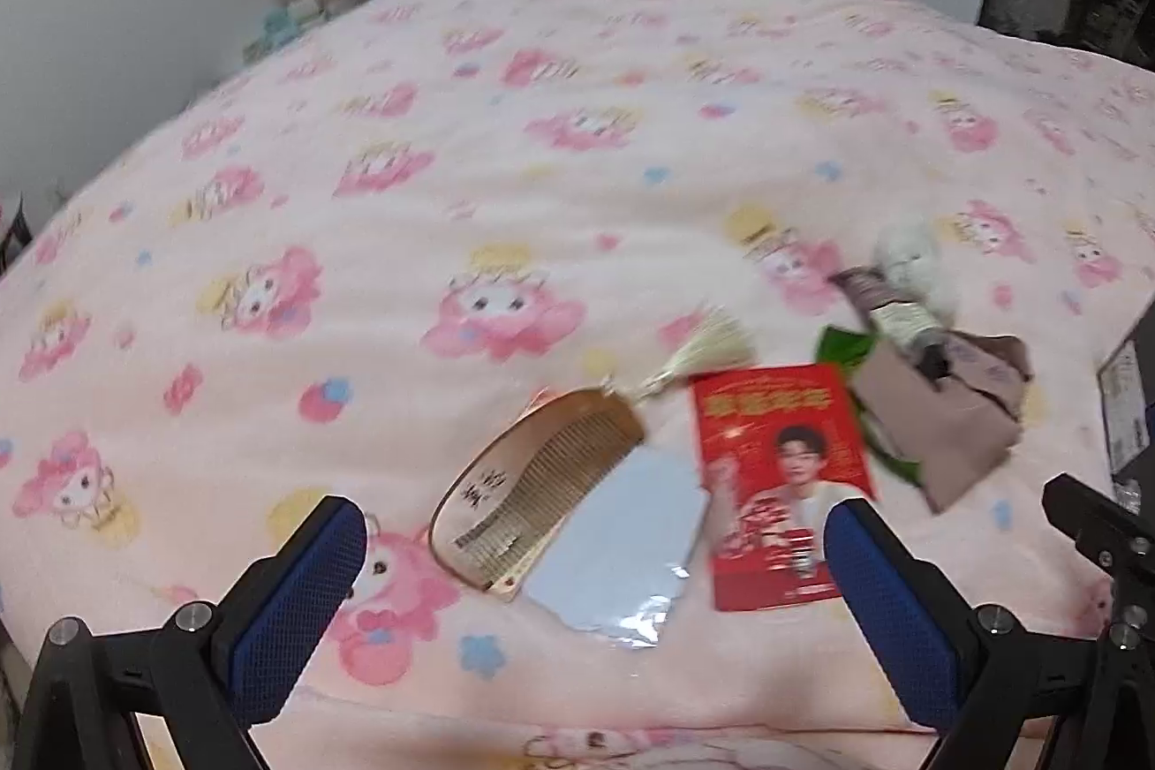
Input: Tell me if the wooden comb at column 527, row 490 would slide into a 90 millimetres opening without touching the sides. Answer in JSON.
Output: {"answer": true}
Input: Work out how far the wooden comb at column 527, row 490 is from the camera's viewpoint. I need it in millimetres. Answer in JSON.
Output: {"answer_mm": 251}
